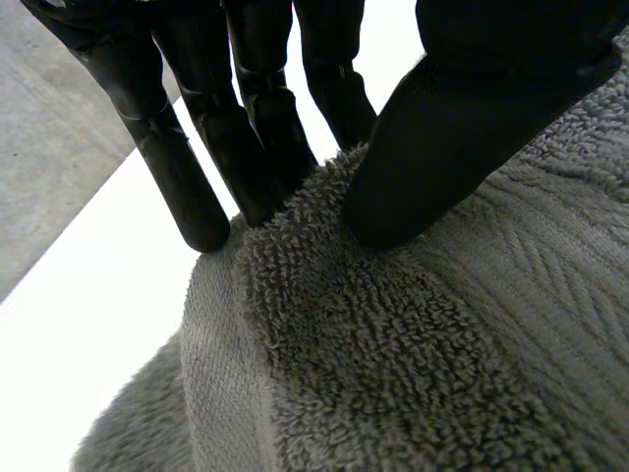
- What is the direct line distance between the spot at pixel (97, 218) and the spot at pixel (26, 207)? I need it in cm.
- About 10 centimetres.
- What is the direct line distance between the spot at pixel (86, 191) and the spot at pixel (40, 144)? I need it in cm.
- About 7 centimetres.
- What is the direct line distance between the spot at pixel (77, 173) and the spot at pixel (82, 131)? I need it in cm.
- About 5 centimetres.
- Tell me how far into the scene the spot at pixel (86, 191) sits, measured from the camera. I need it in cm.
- About 48 centimetres.
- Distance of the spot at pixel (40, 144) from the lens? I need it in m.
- About 0.44 metres.
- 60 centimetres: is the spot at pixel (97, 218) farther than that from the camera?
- No.
